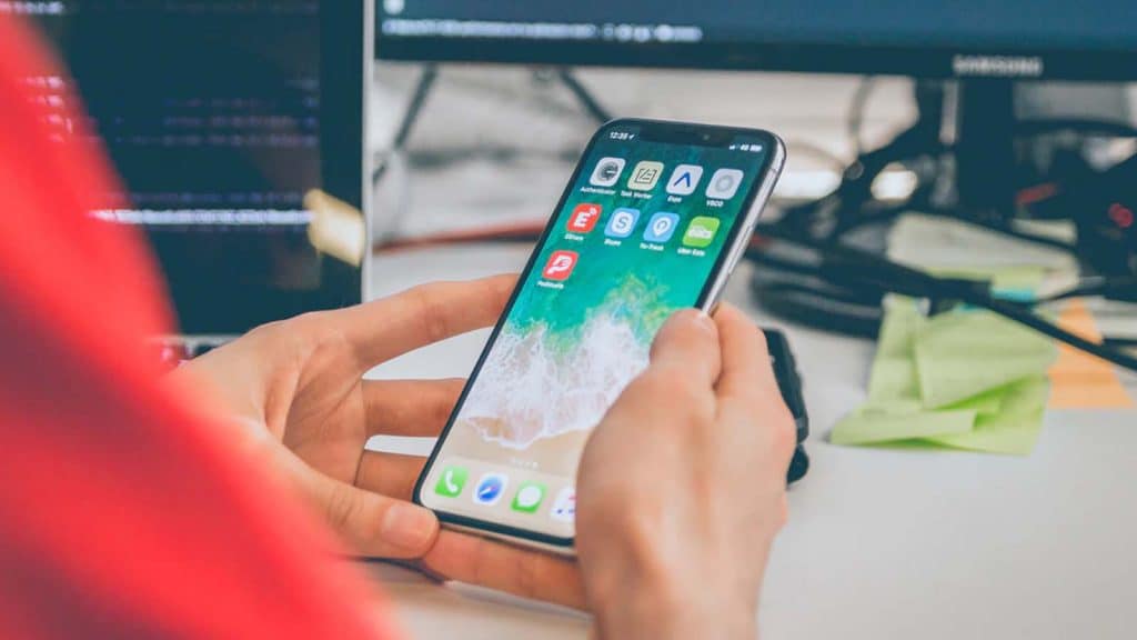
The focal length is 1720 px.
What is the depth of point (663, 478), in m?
0.461
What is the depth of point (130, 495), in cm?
33.0
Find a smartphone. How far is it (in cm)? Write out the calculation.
Position in the image: (595, 318)
Edge pixels: (459, 527), (717, 127)
Size in pixels = sqrt((717 - 459)^2 + (527 - 127)^2) = 476 px
Real size: about 15.6 cm
Depth = focal length * real size / size in pixels = 1720 * 15.6 / 476 = 56.4 cm
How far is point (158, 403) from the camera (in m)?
0.329
